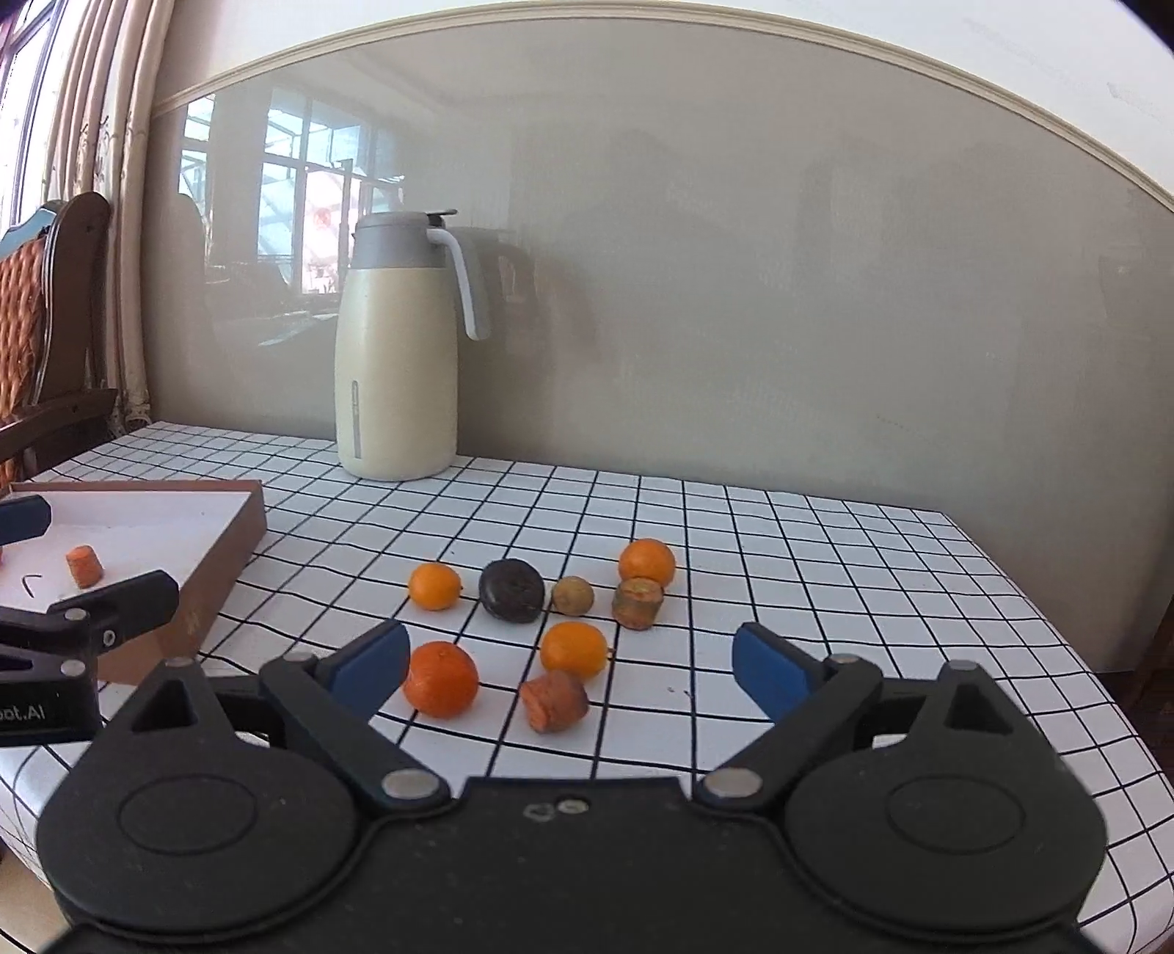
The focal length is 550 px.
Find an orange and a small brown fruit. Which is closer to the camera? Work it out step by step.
Orange: pixel (442, 674), depth ≈ 25.0 cm
Small brown fruit: pixel (637, 601), depth ≈ 33.8 cm
Depths: 25.0 < 33.8
Closer to the camera: orange
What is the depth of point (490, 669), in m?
0.30
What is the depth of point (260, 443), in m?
0.63
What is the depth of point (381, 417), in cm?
51.2
